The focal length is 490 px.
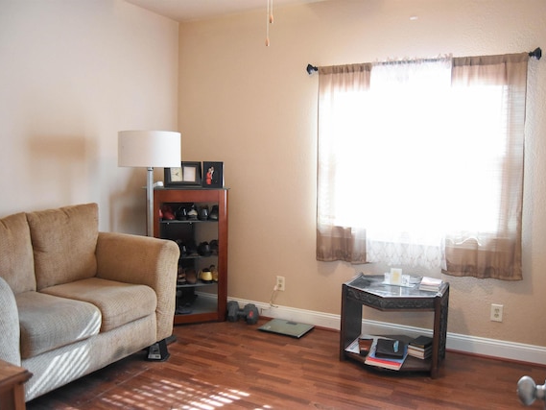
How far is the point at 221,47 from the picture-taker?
166 inches

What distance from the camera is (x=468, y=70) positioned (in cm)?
320

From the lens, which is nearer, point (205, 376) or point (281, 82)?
point (205, 376)

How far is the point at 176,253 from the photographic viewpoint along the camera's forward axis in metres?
3.28

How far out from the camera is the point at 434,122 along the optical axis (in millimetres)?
3341

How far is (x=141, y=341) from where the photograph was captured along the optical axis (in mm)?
3064

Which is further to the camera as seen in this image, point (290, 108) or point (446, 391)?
point (290, 108)

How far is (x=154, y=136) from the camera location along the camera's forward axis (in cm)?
343

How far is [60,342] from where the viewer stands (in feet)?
8.35

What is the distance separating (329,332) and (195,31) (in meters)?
2.80

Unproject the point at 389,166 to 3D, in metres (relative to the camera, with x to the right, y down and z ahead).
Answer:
(0.83, -0.27, 3.50)

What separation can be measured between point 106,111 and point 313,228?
1.83m

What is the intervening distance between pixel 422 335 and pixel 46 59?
3218mm

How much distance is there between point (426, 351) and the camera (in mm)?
3131

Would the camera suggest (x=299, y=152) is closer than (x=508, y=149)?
No

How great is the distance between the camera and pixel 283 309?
4.07 meters

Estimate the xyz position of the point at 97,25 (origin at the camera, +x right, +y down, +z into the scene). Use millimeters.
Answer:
(-1299, -1329, 3682)

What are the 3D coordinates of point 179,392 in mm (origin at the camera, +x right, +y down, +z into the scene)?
(-528, 1063, 2812)

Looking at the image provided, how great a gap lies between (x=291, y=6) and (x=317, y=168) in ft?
4.24

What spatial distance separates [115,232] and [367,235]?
1906 millimetres

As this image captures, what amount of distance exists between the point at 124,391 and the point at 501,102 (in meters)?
2.89
